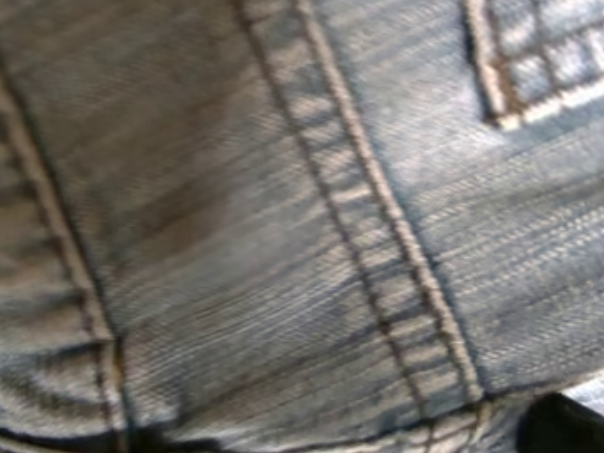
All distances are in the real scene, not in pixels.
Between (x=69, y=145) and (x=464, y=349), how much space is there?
7.2 centimetres

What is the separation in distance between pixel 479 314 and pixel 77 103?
0.236 feet

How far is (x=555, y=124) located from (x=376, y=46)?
31mm

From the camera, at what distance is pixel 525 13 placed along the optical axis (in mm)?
83

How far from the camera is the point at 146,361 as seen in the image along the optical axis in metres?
0.092

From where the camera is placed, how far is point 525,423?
10.5 cm

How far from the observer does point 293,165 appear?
0.278ft

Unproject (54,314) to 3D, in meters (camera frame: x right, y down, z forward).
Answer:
(-0.039, 0.014, 0.087)

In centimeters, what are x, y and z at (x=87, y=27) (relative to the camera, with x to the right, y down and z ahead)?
(-2.9, -2.7, 7.5)

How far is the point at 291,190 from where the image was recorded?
0.086m

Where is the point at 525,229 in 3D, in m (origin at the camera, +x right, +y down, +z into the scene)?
(0.036, 0.000, 0.096)

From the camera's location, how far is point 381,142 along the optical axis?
8.6 centimetres

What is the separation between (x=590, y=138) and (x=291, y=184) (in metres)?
0.047

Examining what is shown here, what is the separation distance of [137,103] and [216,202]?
0.72 inches

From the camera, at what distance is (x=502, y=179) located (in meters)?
0.092

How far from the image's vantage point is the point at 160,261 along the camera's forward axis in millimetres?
87

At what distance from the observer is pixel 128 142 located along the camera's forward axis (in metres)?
0.081

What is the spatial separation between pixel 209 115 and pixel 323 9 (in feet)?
0.070
